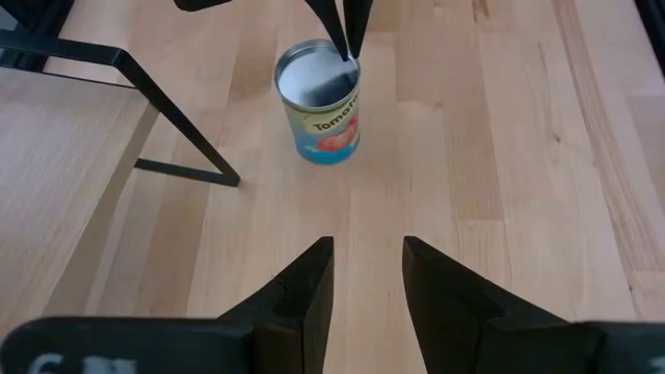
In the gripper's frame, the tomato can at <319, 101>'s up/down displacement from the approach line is 0.032 m up.
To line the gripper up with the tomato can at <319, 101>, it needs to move 0.023 m to the left.
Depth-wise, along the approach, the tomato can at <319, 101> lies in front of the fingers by 0.164 m.
